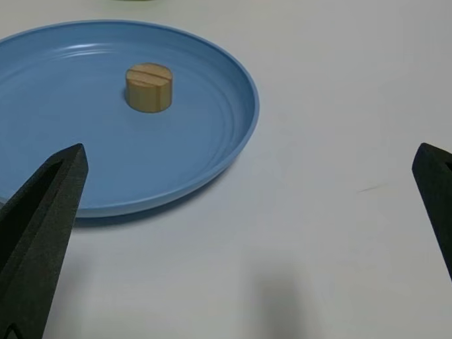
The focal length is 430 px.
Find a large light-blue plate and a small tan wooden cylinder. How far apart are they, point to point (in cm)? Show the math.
Large light-blue plate: pixel (4, 133), depth: about 26.7 cm
Small tan wooden cylinder: pixel (148, 88), depth: about 28.1 cm
Difference in the image plane: about 9.3 cm
Depth difference = 28.1 - 26.7 = 1.4 cm
Straight-line distance = sqrt(difference in the image plane^2 + depth difference^2) = sqrt(9.3^2 + 1.4^2) = 9.4 cm
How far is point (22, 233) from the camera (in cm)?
8.7
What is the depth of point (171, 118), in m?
0.292
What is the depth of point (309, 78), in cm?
35.5
